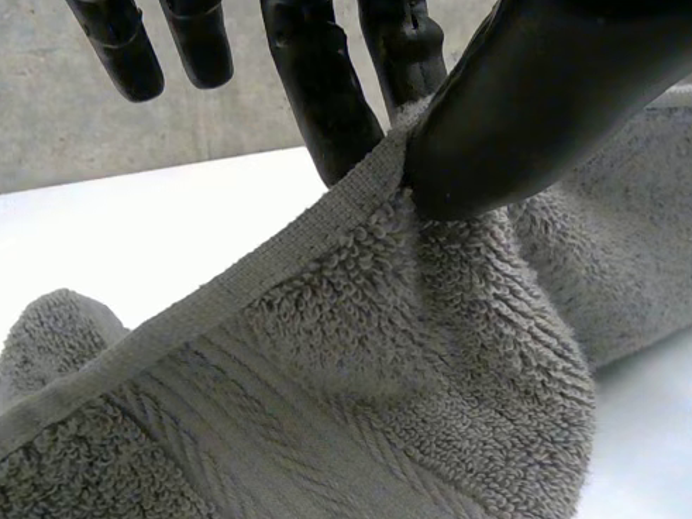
Can you tell if point (219,105) is closer to the camera than point (68,229)? Format: JSON
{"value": false}
What's the camera depth reading for point (99,191) in meters? Format: JSON
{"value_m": 0.608}
Is the camera closer to point (682,515) than to point (126,138)? Format: JSON
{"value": true}
